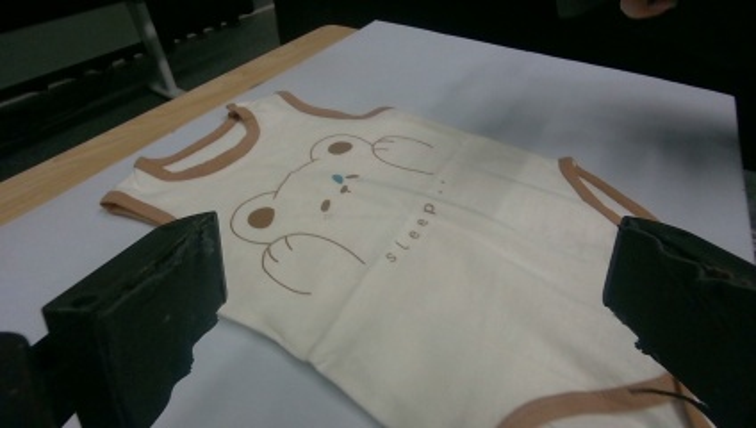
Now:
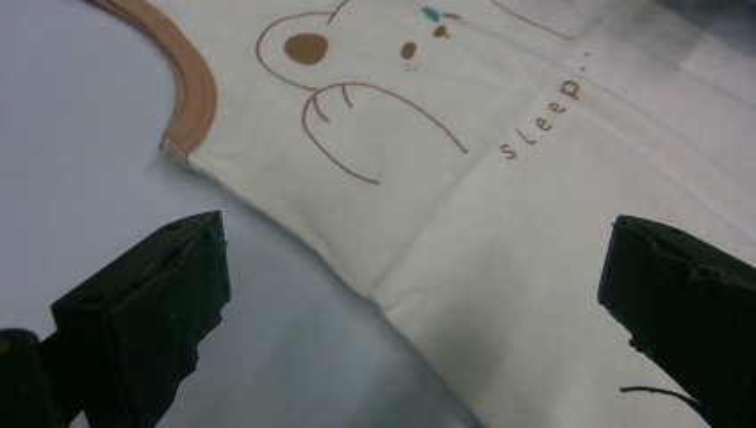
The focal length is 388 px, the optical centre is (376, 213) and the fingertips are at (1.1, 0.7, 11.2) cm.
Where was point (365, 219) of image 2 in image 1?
[303, 316]
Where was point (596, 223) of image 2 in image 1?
[448, 292]
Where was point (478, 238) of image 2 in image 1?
[373, 314]
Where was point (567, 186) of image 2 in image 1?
[429, 271]
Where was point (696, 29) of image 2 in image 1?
[524, 152]
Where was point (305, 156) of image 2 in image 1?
[265, 285]
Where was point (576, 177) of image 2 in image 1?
[435, 264]
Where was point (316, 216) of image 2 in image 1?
[273, 320]
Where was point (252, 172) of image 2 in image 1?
[233, 301]
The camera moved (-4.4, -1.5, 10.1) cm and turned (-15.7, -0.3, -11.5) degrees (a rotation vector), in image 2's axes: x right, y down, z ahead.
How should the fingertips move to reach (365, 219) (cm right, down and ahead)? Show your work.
Same point in image 1: (303, 316)
Lens distortion: small
Corrected for the turn = (303, 316) rotated by (15.7, 0.3, 11.5) degrees = (299, 192)
Disparity in x = 299 - 365 = -66 px
Pixels from centre = 299 - 376 = -77 px
Depth = (focal length · move right - pixels from centre · move ahead) / disparity = (388 · (-4.4) - (-77) · 10.1) / (-66) = (-1707.2 - (-777.7)) / (-66) = -929.5 / (-66) = 14.1 cm
Right of the camera = (x - centre x) · depth / focal length = (365 - 376) · 14.1 / 388 = -0.4 cm
Down from the camera = (y - centre y) · depth / focal length = (219 - 213) · 14.1 / 388 = 0.2 cm
Offset = (right, down, depth) - fingertips = (-0.4, 0.2, 14.1) - (1.1, 0.7, 11.2) = (-1.5, -0.5, 2.9) cm
Would closing now pinch that exact spot? no
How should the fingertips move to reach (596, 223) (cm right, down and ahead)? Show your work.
Same point in image 1: (448, 292)
Lens distortion: small
Corrected for the turn = (448, 292) rotated by (15.7, 0.3, 11.5) degrees = (442, 198)
Disparity in x = 442 - 596 = -154 px
Pixels from centre = 442 - 376 = 66 px
Depth = (focal length · move right - pixels from centre · move ahead) / disparity = (388 · (-4.4) - 66 · 10.1) / (-154) = (-1707.2 - 666.6) / (-154) = -2373.8 / (-154) = 15.4 cm
Right of the camera = (x - centre x) · depth / focal length = (596 - 376) · 15.4 / 388 = 8.7 cm
Down from the camera = (y - centre y) · depth / focal length = (223 - 213) · 15.4 / 388 = 0.4 cm
Offset = (right, down, depth) - fingertips = (8.7, 0.4, 15.4) - (1.1, 0.7, 11.2) = (7.6, -0.3, 4.2) cm
Would closing now pinch that exact spot? no
